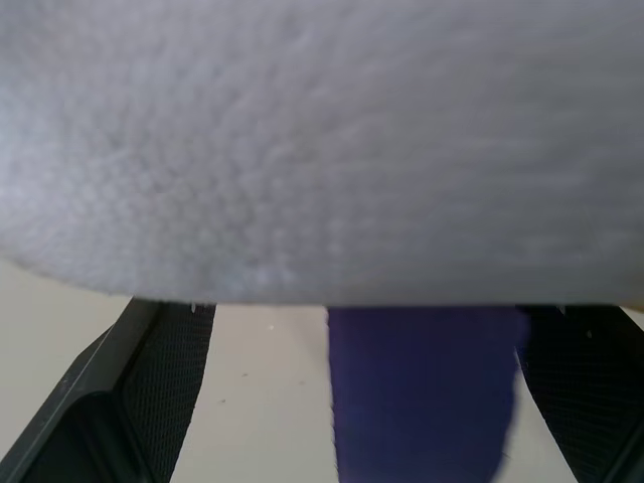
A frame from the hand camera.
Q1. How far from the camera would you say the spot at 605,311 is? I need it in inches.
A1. About 2.6in.

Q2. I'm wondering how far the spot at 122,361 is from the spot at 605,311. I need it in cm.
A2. 8.0cm

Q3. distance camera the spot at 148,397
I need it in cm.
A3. 6.5cm, roughly.

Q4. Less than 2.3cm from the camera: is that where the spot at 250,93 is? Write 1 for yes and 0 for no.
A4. 0

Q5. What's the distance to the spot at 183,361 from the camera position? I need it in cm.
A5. 7.6cm or so.

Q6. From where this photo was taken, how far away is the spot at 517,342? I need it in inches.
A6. 3.3in, roughly.

